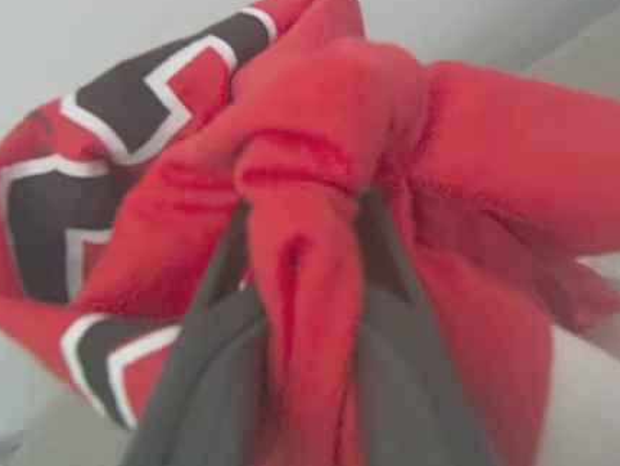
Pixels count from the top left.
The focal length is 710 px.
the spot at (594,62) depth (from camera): 17.6 in.
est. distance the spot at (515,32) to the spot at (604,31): 7.7 in.
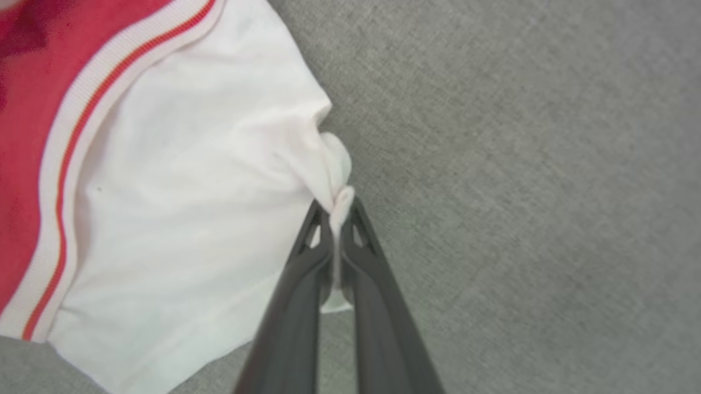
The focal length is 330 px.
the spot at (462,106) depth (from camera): 4.7 in.
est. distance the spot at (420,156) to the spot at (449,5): 2.1 in.
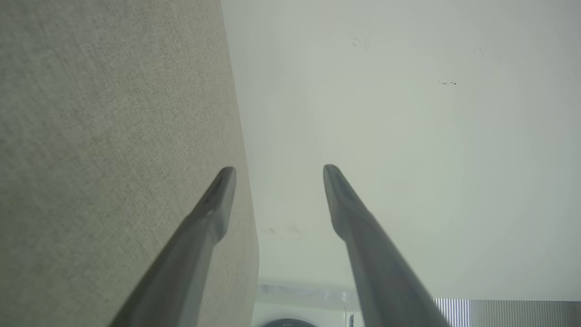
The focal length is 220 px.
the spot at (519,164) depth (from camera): 24.8 in.
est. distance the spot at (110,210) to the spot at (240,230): 11.1 in.
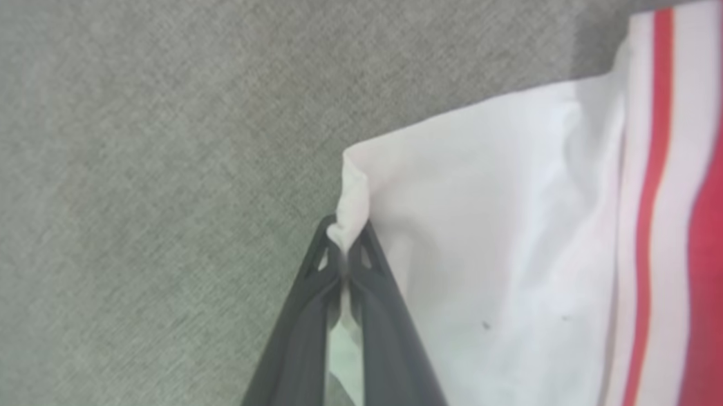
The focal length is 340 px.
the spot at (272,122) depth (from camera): 3.8 in.
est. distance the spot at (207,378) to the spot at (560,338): 4.5 in.
